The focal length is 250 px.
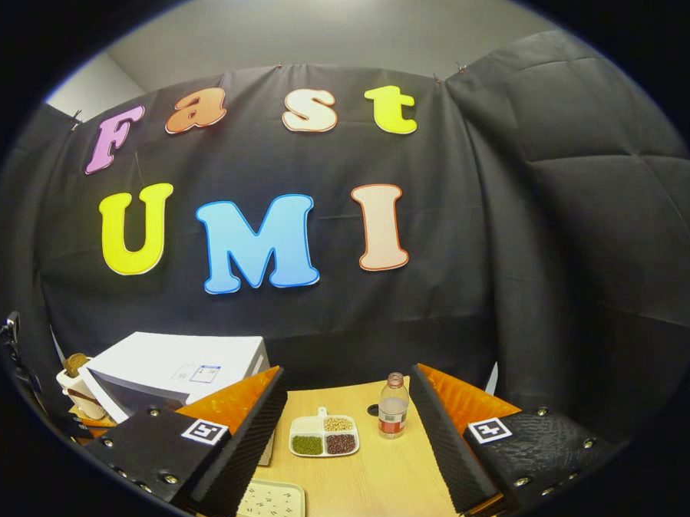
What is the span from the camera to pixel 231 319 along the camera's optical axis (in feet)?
1.903

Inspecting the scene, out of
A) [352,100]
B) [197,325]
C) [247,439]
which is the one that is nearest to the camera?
[247,439]

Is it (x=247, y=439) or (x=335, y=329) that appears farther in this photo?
(x=335, y=329)

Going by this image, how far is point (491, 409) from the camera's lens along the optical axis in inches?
2.89

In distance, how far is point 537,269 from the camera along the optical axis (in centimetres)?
49.2

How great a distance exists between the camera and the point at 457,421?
0.071 metres

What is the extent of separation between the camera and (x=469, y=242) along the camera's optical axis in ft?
2.123

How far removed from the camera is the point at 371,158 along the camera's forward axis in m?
0.683

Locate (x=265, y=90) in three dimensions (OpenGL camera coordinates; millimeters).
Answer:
(-278, 677, -636)

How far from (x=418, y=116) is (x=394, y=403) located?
0.964m

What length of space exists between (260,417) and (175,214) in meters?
0.679

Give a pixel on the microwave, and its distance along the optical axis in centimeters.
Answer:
(178,367), 32.6 centimeters

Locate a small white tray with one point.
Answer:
[274, 503]

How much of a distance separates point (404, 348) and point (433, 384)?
0.590 m

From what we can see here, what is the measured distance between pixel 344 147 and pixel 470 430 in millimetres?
762

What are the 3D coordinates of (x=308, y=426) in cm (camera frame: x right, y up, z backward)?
(-8.1, -40.7, -40.7)

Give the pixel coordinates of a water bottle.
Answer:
(393, 405)

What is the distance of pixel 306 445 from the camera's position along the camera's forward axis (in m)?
0.347

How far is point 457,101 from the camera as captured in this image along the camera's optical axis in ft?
2.085

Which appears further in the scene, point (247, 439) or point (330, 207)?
point (330, 207)
